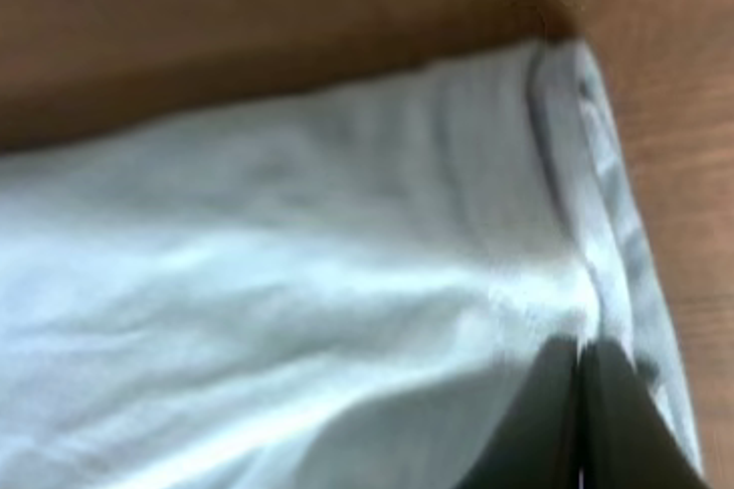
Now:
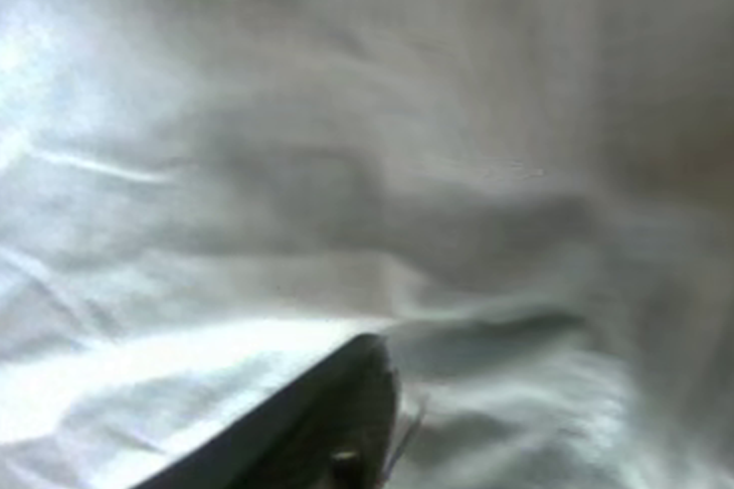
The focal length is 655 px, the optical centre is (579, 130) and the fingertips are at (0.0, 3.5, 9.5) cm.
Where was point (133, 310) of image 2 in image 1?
[127, 451]
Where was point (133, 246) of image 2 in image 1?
[113, 401]
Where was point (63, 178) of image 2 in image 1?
[33, 360]
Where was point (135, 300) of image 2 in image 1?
[127, 442]
